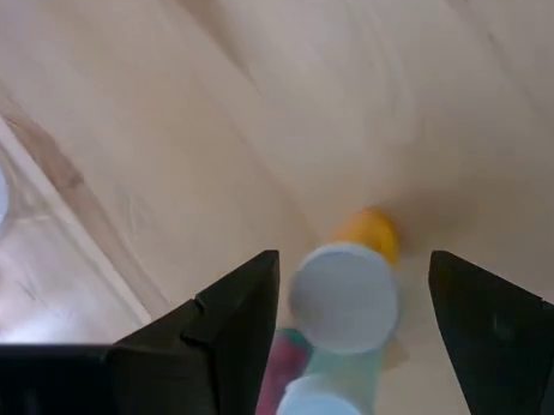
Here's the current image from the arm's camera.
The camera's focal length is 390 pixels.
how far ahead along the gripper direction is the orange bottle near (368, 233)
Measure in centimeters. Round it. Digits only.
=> 2
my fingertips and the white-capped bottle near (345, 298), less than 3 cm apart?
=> Yes
